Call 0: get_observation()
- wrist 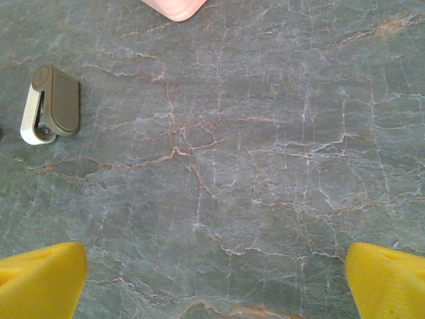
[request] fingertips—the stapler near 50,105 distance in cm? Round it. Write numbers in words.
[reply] nineteen centimetres
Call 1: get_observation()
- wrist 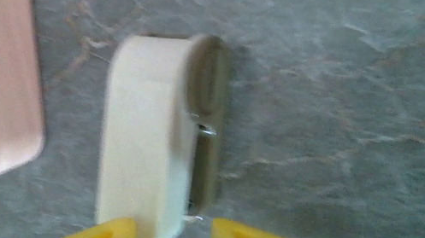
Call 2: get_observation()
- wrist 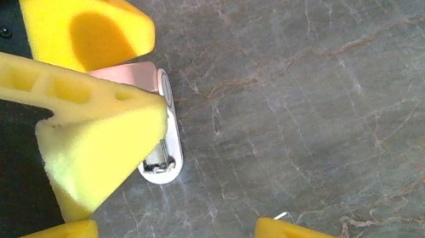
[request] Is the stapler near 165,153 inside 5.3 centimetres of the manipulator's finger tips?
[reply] no
